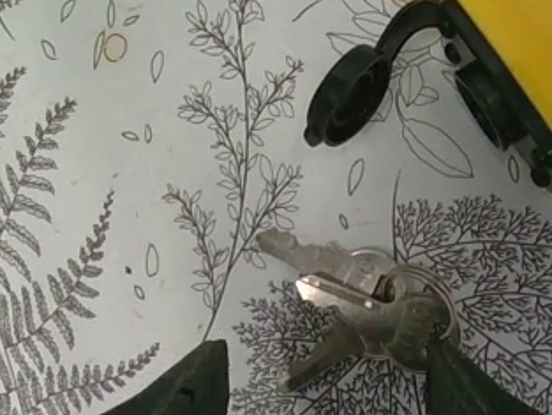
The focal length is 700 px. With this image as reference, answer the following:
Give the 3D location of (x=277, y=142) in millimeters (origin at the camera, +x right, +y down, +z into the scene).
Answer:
(1, -16, 177)

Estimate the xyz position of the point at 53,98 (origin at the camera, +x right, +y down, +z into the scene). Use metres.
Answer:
(-0.062, -0.030, 0.201)

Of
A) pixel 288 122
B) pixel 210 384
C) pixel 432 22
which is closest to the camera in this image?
pixel 210 384

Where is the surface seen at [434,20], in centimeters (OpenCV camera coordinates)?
(3.5, -4.1, 15.3)

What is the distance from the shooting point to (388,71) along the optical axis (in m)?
0.154

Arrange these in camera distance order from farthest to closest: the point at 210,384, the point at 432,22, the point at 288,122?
the point at 288,122, the point at 432,22, the point at 210,384

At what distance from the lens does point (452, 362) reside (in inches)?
4.81

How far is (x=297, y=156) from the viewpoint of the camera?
0.573 ft

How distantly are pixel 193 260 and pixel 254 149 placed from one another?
33 mm

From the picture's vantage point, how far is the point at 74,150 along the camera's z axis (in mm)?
198

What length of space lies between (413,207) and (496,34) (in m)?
0.047

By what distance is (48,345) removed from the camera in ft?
0.646

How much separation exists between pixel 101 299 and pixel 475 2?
122 mm

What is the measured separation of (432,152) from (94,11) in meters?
0.102

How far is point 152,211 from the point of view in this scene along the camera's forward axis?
0.617ft

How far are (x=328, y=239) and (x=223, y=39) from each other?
0.193ft

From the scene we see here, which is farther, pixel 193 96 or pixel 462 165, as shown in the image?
pixel 193 96

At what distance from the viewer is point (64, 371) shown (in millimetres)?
195

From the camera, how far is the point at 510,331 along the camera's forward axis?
0.503 feet

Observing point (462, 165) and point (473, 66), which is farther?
point (462, 165)

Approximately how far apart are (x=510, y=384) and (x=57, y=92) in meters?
0.143

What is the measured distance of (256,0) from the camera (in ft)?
0.595

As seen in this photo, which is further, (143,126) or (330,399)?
(143,126)
